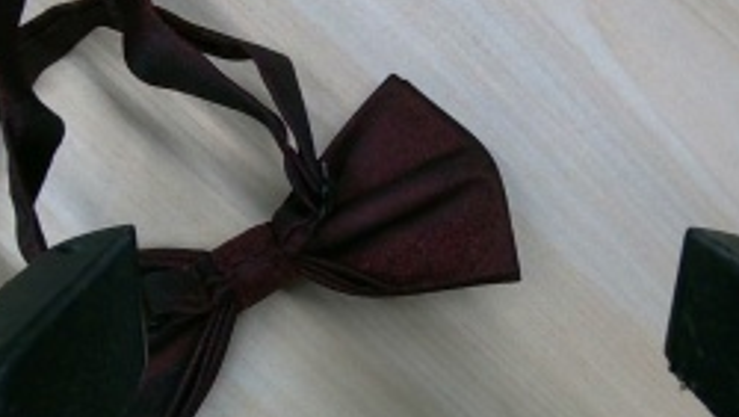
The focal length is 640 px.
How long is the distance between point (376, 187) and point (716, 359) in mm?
85

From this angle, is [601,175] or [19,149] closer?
[19,149]

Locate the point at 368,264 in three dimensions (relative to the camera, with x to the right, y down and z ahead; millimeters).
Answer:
(0, 13, 150)

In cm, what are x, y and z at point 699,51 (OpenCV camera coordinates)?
(8.9, -4.3, 17.7)

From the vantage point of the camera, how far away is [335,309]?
0.541 ft

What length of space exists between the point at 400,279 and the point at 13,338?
96mm

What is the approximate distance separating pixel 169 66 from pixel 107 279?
0.064 meters

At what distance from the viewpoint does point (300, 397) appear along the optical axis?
0.163 meters

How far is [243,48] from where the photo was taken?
14.4 centimetres

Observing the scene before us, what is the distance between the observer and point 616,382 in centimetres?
17.1

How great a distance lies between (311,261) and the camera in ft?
0.483

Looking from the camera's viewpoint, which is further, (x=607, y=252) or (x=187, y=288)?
(x=607, y=252)

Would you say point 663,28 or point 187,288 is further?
point 663,28

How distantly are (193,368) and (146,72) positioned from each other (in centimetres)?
6.6

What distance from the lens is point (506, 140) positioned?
171 mm

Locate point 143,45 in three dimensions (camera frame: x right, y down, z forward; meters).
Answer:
(-0.047, -0.033, 0.131)

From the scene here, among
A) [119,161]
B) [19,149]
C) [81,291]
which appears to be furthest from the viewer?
[119,161]

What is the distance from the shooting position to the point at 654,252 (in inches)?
6.83

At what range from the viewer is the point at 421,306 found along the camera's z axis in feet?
0.548

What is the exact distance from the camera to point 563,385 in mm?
170

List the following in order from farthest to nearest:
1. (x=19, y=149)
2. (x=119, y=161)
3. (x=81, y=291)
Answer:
(x=119, y=161), (x=19, y=149), (x=81, y=291)

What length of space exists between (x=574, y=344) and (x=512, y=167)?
0.163 feet

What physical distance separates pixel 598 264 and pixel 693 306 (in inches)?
3.32
